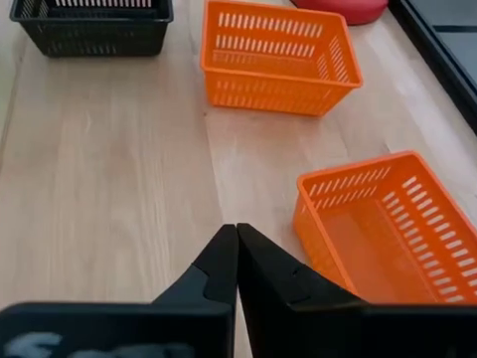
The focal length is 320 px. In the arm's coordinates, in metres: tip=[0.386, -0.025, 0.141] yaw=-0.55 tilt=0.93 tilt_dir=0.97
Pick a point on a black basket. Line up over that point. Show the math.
Black basket: pixel (75, 28)
Where the gripper would land: (204, 315)
Error right in the image ≈ -0.133 m
Error up in the image ≈ 0.252 m
Image right, in the arm's axes = (cos(yaw), sin(yaw)) = (cos(-0.55), sin(-0.55)) = (0.853, -0.523)
Image up, in the arm's axes = (-sin(yaw), cos(yaw)) = (0.523, 0.853)
Move = error right × image right + error up × image up = -0.133 × (0.853, -0.523) + 0.252 × (0.523, 0.853) = (0.018, 0.285) m
Goal = tip + move = (0.386, -0.025) + (0.018, 0.285) = (0.404, 0.260) m
Distance to move = √(0.018² + 0.285²) = 0.286 m
Lined up to begin with (within 0.02 m)? 0.286 ≥ 0.02, so no
